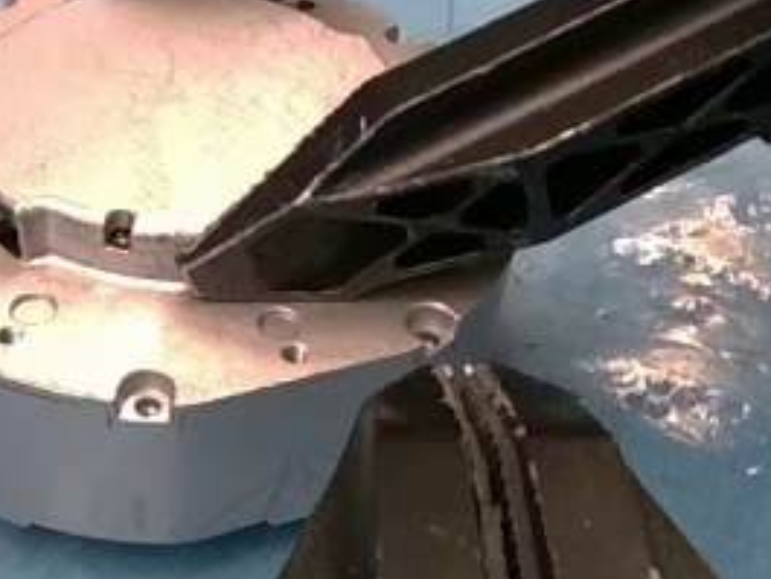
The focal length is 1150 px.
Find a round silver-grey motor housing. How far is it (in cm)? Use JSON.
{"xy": [21, 164], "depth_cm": 13.0}
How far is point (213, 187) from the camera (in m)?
0.13
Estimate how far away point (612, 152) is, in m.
0.12
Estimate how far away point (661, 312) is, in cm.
19.2
